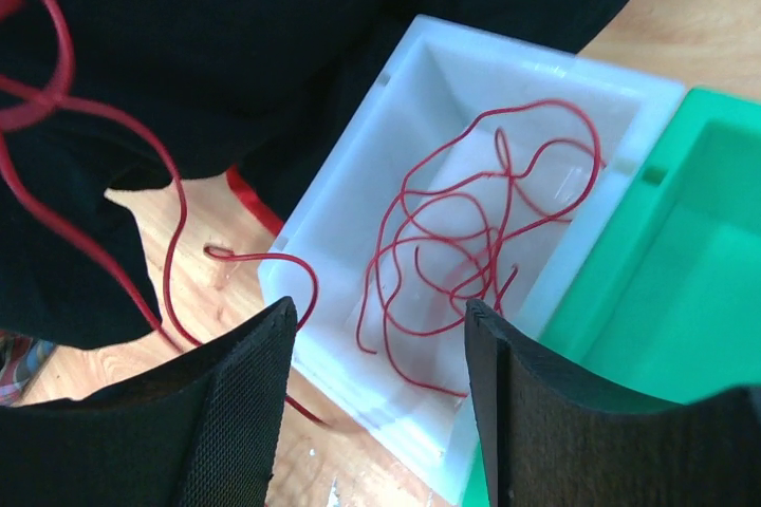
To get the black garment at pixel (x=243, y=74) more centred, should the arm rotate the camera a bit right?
no
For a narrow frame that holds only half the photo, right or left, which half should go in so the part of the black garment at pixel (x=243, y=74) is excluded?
right
